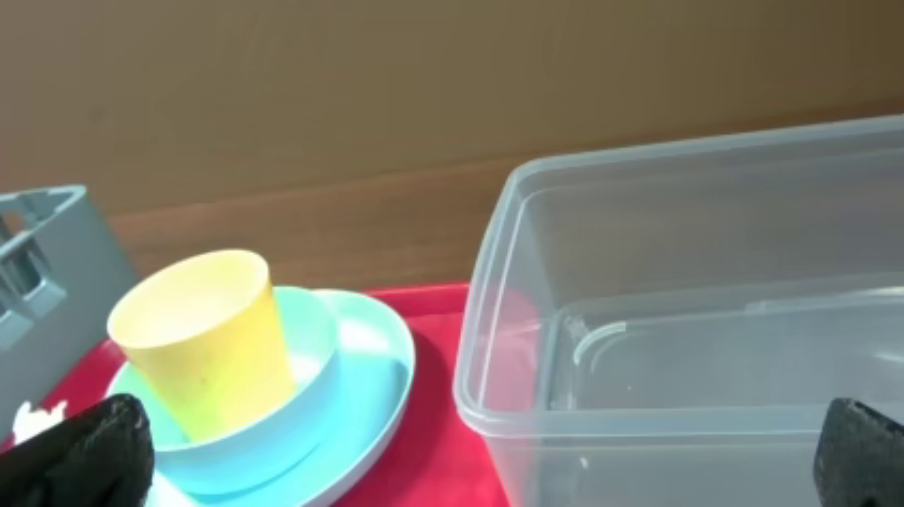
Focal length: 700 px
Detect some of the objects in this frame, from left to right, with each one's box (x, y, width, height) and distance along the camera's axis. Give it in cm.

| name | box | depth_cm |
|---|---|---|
| yellow cup | [107, 250, 189, 191] | 29.8 |
| light blue bowl | [107, 287, 234, 207] | 30.4 |

